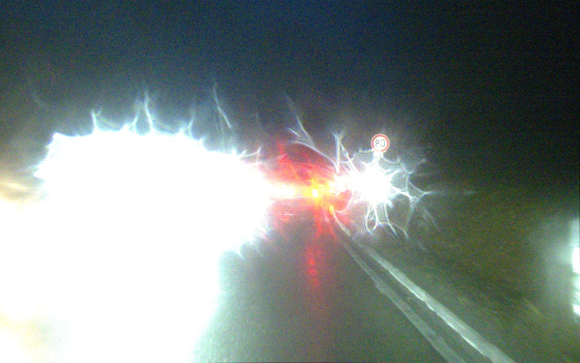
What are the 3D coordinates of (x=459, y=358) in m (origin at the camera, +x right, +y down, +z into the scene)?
(1.40, 1.47, 8.48)

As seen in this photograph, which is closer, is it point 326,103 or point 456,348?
point 456,348

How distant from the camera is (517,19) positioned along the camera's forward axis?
30.3m

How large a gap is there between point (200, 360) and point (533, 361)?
8.43 feet

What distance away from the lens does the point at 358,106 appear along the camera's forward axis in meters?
33.1

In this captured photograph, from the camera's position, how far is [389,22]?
1295 inches

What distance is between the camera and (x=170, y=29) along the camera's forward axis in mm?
69535

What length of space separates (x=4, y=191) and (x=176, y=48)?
195 feet

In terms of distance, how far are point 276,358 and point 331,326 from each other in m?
1.83

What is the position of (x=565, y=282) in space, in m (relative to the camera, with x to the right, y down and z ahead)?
(2.22, 0.83, 8.29)

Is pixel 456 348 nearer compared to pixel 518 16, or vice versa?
pixel 456 348

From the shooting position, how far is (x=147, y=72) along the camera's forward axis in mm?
69579

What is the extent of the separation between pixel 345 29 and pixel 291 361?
25.5m

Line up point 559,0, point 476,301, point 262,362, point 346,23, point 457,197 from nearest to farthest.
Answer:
point 262,362, point 476,301, point 559,0, point 457,197, point 346,23

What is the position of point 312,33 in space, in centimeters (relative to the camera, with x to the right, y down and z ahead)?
(77, -458, 3315)

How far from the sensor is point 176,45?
229 ft

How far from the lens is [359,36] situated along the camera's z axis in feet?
108

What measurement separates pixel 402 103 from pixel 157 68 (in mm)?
39096

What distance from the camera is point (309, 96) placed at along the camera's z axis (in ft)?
109

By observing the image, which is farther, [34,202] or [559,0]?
[559,0]

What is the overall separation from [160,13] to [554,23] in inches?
1819

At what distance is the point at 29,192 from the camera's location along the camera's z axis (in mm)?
12828

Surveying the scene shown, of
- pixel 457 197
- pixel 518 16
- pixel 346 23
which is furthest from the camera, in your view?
pixel 346 23
